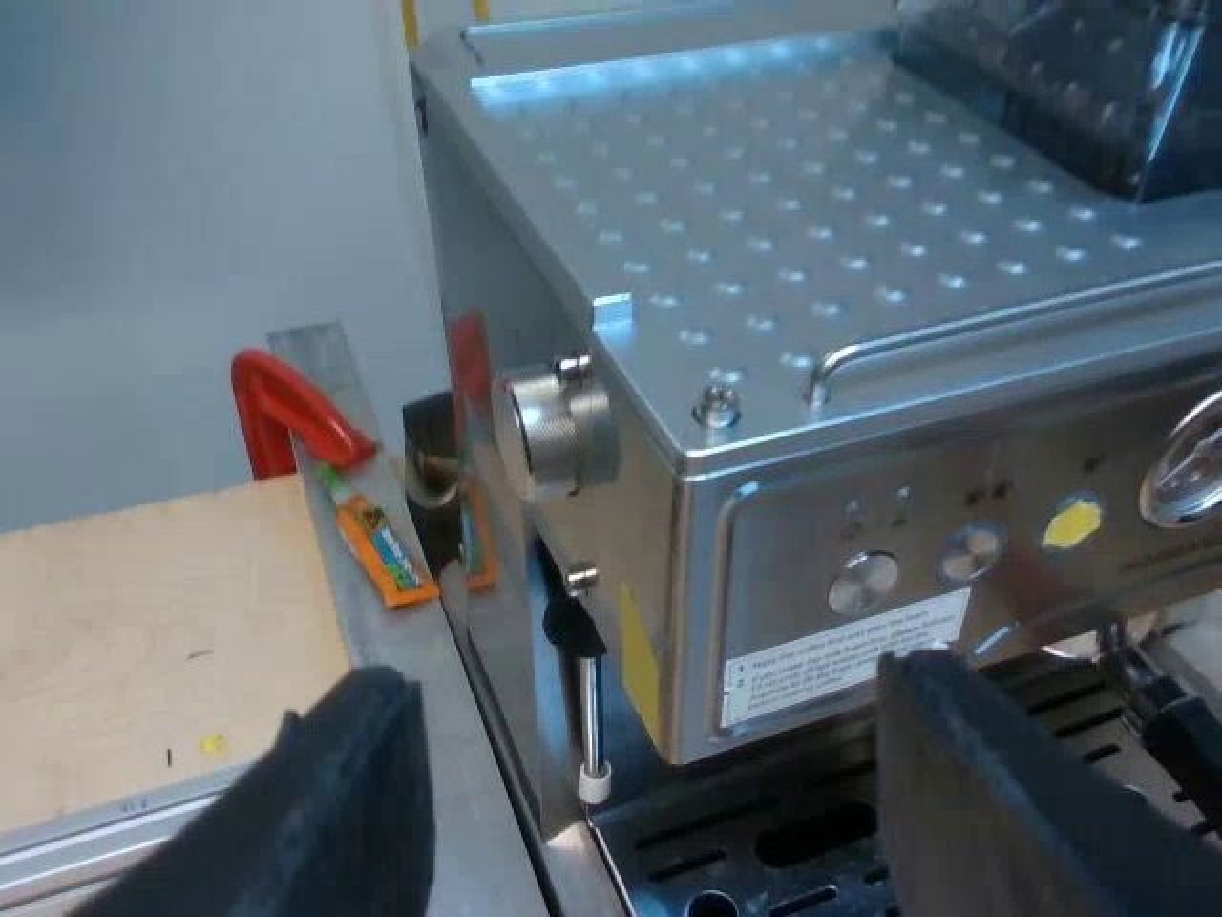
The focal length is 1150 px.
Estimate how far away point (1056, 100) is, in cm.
33.1
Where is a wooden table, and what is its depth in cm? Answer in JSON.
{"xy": [153, 631], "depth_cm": 63.2}
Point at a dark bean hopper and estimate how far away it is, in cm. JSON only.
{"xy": [1070, 88], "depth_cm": 32.5}
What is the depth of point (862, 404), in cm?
24.6
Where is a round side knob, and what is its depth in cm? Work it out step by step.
Location: (554, 430)
Opposite edges: (541, 367), (566, 494)
Span in the image = √((566 - 541)² + (494 - 367)²) = 129 px
Real span ≈ 3.6 cm
Distance = focal length · real span / span in the image = 1150 · 3.6 / 129 = 32.1 cm
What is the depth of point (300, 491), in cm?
72.4
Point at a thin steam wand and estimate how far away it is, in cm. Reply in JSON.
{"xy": [589, 698], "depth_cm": 42.6}
